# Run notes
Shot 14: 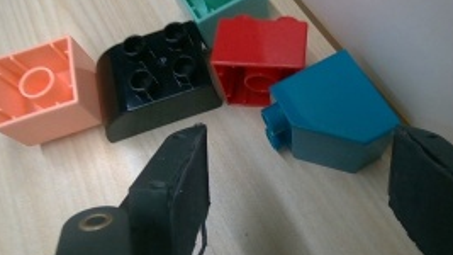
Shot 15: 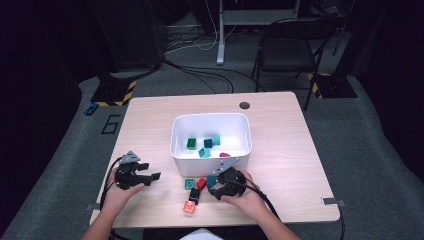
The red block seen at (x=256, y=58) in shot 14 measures 3.1 cm across.
